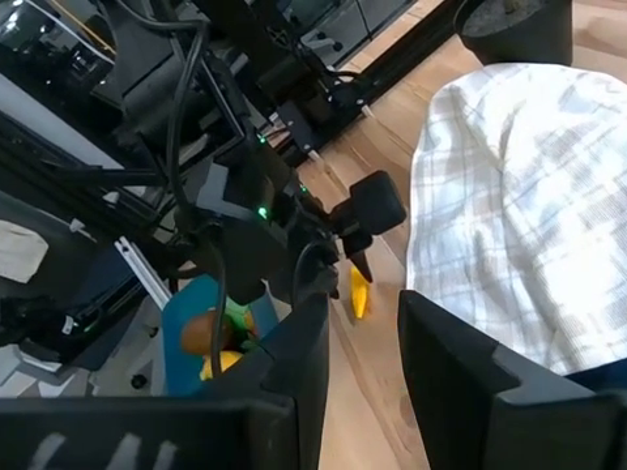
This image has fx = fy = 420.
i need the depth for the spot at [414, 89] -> Looks like 62.6 cm.
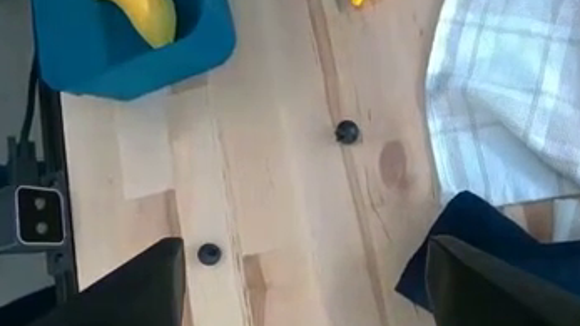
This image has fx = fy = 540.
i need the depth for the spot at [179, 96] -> Looks like 39.7 cm.
